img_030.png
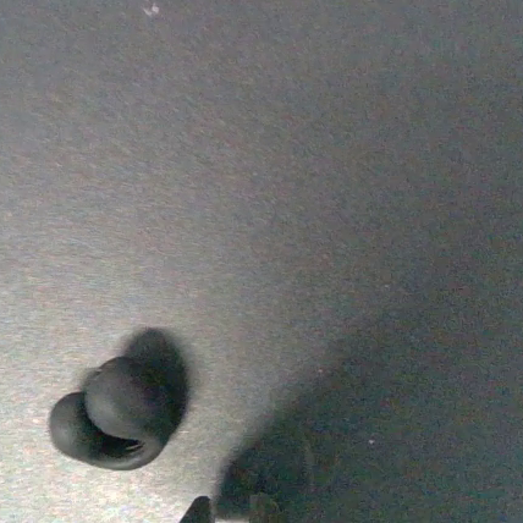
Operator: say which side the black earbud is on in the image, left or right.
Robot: left
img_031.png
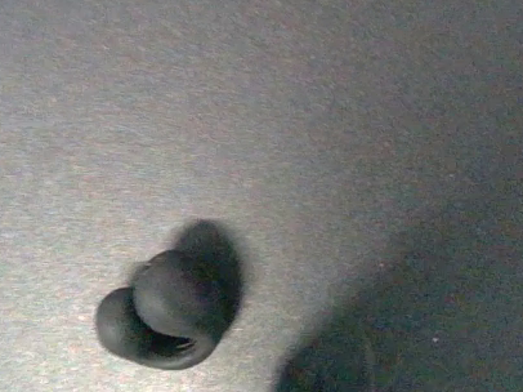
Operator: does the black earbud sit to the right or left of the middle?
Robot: left
